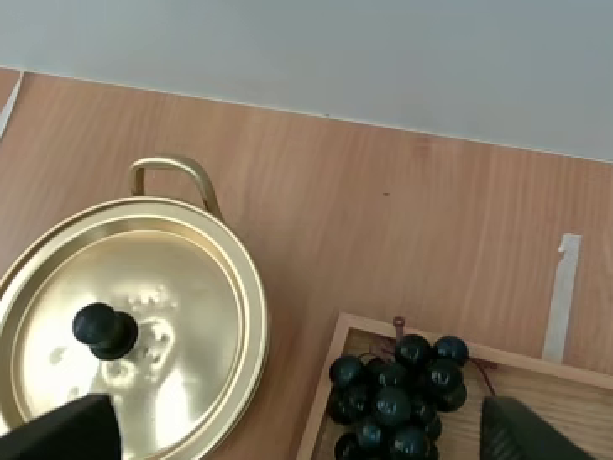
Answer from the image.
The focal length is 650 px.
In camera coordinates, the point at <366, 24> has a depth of 381 mm.
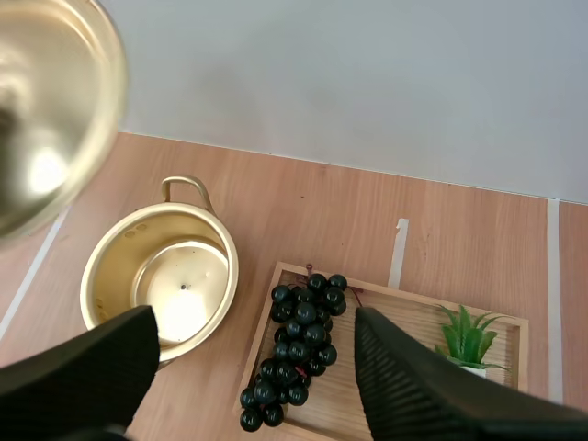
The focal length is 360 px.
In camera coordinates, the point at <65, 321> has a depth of 429 mm.
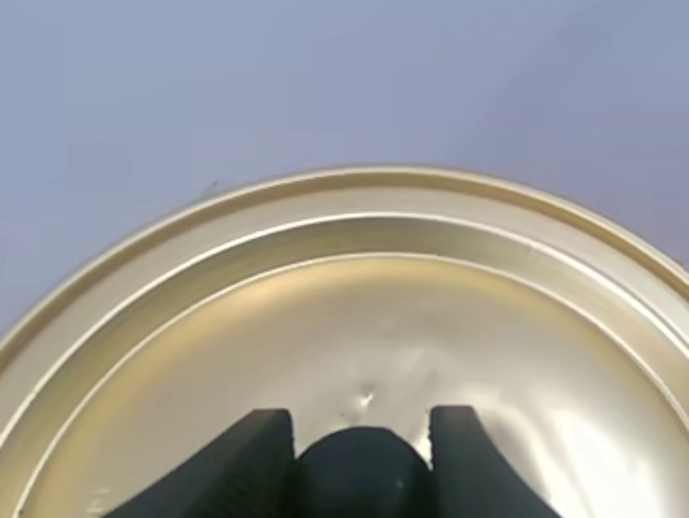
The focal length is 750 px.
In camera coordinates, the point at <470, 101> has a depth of 296 mm.
